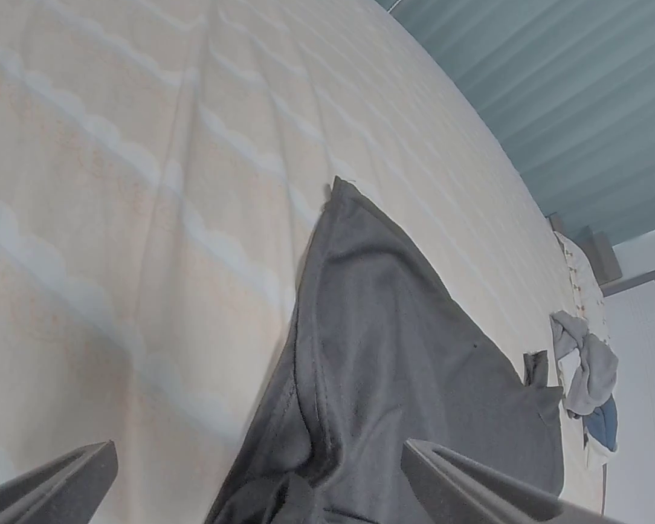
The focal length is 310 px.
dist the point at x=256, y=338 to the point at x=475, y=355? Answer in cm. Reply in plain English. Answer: In the real scene, the point at x=256, y=338 and the point at x=475, y=355 are separated by 24.9 cm, point to point.
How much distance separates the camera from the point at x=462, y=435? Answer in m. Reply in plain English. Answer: The depth of the point at x=462, y=435 is 0.244 m.
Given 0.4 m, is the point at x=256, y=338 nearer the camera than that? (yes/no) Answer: yes
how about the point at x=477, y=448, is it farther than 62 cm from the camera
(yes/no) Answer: no
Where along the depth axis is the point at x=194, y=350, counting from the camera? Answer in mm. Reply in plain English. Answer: Along the camera's viewing axis, the point at x=194, y=350 is 131 mm out.
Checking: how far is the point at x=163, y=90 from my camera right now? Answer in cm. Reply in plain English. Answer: The range from the camera to the point at x=163, y=90 is 18.0 cm.
